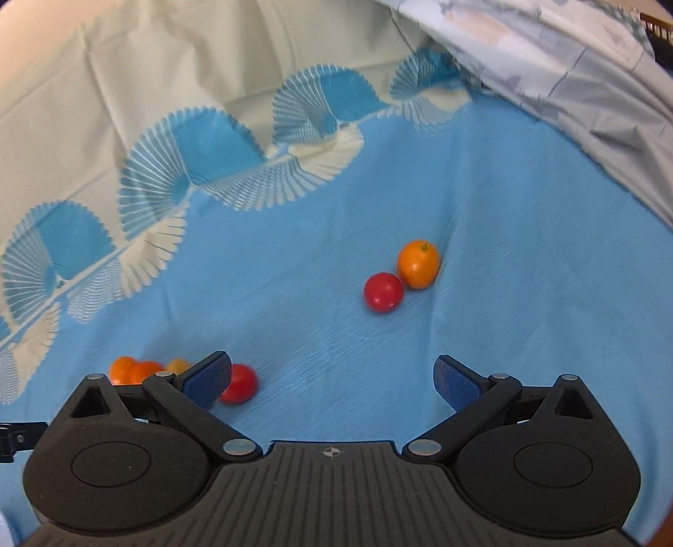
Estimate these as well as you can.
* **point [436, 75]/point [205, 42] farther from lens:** Point [436, 75].
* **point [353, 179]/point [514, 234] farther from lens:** Point [353, 179].
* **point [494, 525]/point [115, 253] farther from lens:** Point [115, 253].
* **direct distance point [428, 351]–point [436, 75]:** 66 cm.
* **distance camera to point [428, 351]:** 20 cm.
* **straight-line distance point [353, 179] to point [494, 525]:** 37 cm.
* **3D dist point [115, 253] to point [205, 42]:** 37 cm.
